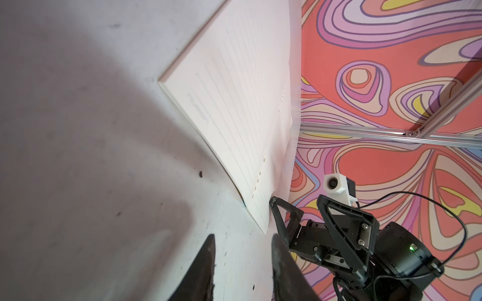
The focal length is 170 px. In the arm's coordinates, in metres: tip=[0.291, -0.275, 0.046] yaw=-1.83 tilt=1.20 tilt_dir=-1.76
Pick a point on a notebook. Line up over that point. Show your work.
Notebook: at (225, 82)
Spot straight below the gripper: (199, 227)
Offset right in the image ~ 0.038 m
Offset up in the image ~ 0.078 m
Image right, in the arm's axes = (cos(yaw), sin(yaw)) = (cos(-1.83), sin(-1.83)) = (-0.256, -0.967)
Image up, in the arm's axes = (-sin(yaw), cos(yaw)) = (0.967, -0.256)
Move = offset right * image right + offset up * image up = 0.038 * (-0.256, -0.967) + 0.078 * (0.967, -0.256) = (0.066, -0.057) m
New position = tip + move = (0.291, -0.275) + (0.066, -0.057) = (0.357, -0.332) m
Distance to move = sqrt(0.066**2 + (-0.057)**2) = 0.087 m
Lined up to begin with (within 0.02 m)? 0.087 >= 0.02, so no
